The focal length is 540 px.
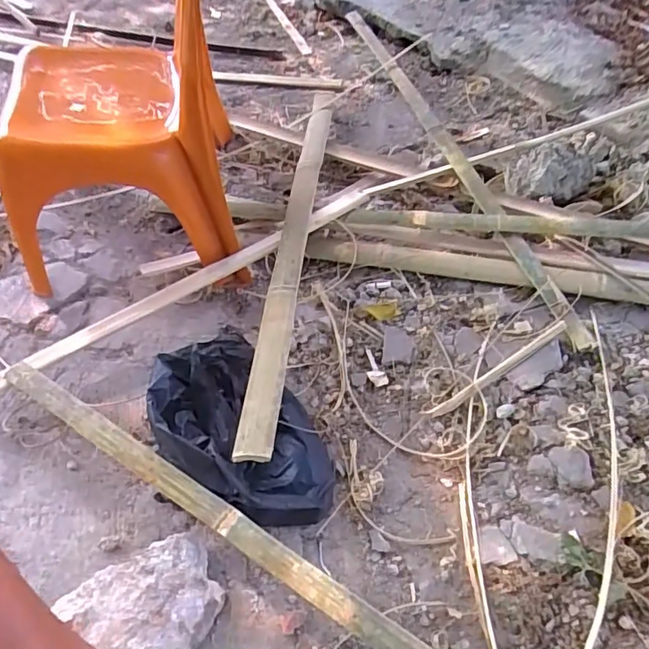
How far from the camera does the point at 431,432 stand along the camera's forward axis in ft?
2.001

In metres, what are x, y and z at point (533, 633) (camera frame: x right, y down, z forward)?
(0.192, 0.284, 0.492)

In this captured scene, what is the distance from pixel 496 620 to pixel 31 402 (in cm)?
55.8

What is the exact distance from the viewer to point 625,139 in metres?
0.873

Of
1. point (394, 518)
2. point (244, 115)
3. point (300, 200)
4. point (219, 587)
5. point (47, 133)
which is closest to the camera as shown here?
point (219, 587)

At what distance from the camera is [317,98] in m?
1.059

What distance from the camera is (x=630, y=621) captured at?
48.4 cm

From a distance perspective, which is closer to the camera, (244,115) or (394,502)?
(394,502)

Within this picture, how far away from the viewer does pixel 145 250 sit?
0.830 m

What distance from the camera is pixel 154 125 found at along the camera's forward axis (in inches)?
25.68

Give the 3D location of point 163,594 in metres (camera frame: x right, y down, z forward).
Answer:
(-0.140, 0.235, 0.466)

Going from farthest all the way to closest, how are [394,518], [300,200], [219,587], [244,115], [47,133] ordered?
1. [244,115]
2. [300,200]
3. [47,133]
4. [394,518]
5. [219,587]

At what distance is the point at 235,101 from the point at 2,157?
578 mm

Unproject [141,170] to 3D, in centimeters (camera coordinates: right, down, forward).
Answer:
(-22.4, -18.8, 65.6)

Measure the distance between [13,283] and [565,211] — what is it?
81.5 cm

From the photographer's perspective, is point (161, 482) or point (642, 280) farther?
point (642, 280)

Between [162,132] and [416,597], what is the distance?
1.948ft

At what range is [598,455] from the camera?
572 mm

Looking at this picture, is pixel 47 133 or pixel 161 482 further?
pixel 47 133

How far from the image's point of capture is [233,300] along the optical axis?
0.769 metres

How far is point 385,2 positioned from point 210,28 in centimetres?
47.2

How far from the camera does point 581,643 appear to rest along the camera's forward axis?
0.482m

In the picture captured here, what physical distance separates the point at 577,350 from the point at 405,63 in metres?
0.763
